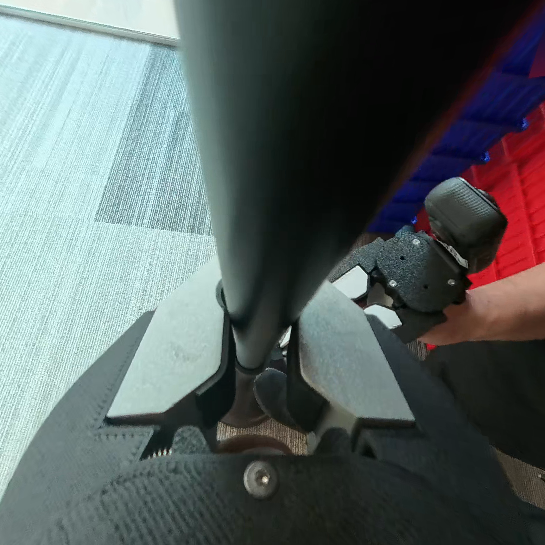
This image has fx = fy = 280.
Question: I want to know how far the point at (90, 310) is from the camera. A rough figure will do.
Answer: 78 centimeters

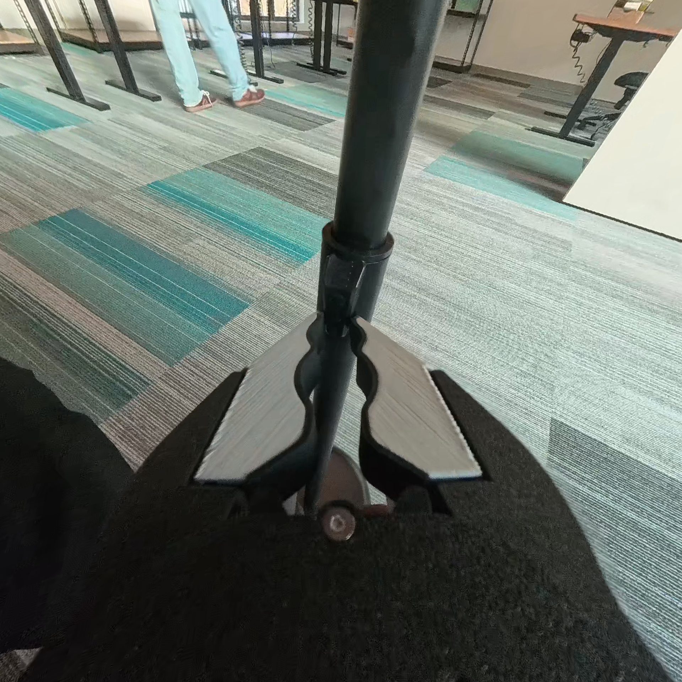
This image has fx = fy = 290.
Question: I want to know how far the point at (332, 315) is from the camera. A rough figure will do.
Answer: 14 centimeters

